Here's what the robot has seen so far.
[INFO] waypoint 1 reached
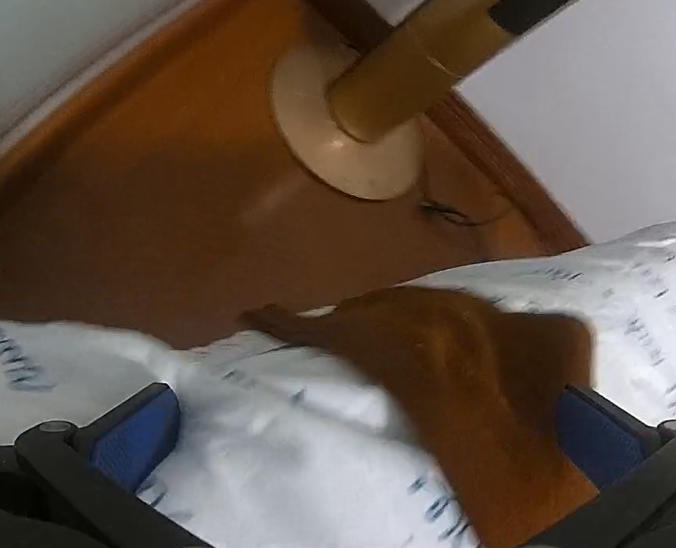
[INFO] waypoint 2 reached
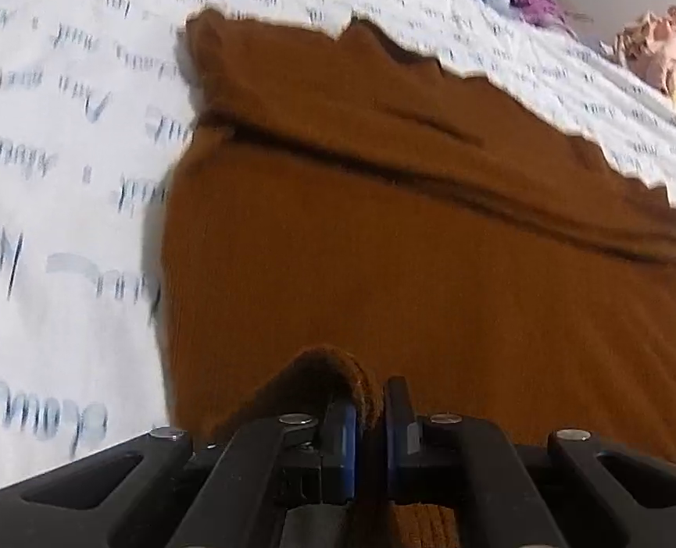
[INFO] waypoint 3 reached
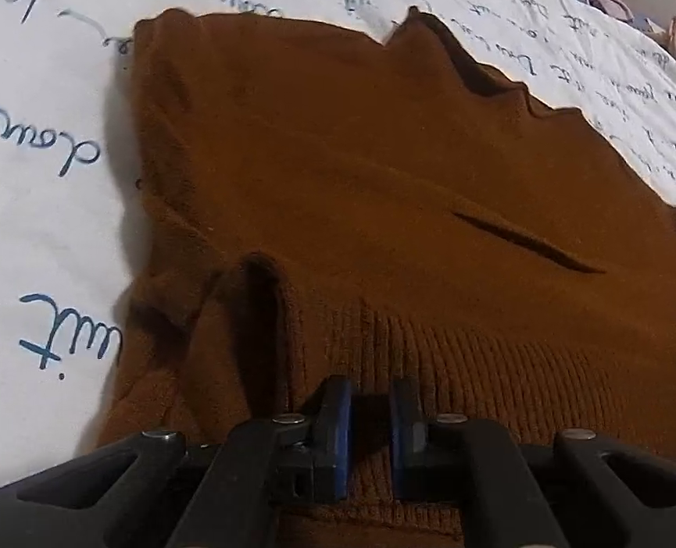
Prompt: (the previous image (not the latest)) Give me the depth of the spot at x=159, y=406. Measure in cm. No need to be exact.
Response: Around 19 cm.

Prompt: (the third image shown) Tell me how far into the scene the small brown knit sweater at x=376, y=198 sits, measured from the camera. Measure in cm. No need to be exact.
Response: Around 23 cm.

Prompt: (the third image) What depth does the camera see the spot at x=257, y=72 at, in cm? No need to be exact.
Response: Around 24 cm.

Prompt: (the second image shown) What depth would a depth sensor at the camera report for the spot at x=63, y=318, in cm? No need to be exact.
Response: Around 20 cm.

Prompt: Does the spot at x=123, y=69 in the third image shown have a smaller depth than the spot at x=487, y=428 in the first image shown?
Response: No.

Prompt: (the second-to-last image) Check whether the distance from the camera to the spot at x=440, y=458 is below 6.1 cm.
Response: No.

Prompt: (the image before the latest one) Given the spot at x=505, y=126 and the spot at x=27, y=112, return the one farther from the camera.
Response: The spot at x=505, y=126.

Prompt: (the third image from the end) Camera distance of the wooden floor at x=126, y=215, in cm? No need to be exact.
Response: Around 72 cm.

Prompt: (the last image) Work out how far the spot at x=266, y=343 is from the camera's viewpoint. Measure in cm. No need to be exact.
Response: Around 15 cm.

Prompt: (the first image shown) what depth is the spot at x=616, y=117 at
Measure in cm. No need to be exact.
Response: Around 96 cm.

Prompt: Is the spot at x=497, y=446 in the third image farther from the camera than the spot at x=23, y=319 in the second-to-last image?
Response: No.

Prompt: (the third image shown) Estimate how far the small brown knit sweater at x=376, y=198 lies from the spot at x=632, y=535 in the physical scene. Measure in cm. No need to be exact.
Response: Around 19 cm.

